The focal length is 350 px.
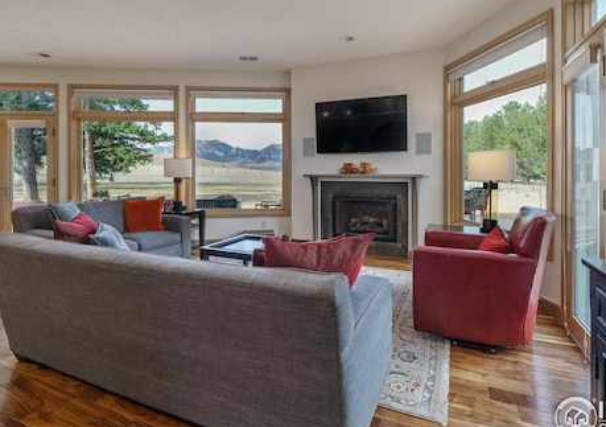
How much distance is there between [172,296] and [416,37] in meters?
4.01

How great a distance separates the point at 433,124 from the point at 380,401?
3.66 metres

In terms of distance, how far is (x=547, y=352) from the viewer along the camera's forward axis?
2.43 m

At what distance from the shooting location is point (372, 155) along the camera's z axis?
5008 mm

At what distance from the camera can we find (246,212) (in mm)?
5641

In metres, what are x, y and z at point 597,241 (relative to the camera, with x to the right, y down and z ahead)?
(1.83, 0.16, 2.28)

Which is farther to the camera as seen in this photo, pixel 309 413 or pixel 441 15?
pixel 441 15

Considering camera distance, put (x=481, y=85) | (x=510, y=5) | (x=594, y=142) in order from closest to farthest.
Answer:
1. (x=594, y=142)
2. (x=510, y=5)
3. (x=481, y=85)

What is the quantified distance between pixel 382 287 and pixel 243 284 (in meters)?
0.78

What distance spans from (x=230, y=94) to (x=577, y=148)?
4.43m

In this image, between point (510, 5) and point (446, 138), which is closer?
point (510, 5)

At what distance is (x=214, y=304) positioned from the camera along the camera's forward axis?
1.39 meters

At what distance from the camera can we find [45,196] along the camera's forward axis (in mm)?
5183

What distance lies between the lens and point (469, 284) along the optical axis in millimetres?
2330

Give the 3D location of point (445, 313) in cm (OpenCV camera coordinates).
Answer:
(94, 65, 246)

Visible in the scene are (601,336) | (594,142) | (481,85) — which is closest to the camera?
(601,336)

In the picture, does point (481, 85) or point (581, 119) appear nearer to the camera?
point (581, 119)

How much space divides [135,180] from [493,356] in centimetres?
510

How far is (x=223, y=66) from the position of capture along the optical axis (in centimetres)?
508

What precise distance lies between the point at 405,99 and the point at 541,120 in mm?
1829

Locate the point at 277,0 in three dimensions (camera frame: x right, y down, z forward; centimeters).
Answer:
(-23, -192, 301)

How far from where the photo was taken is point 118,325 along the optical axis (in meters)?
1.63

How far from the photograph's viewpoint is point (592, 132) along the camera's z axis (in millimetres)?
2309
